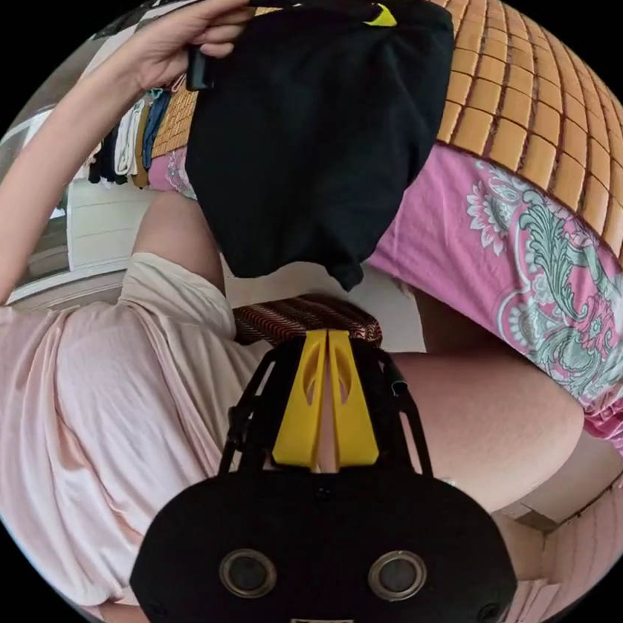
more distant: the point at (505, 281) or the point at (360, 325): The point at (360, 325)
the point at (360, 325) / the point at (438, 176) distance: 44.8 centimetres
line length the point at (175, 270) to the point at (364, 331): 43.3 centimetres
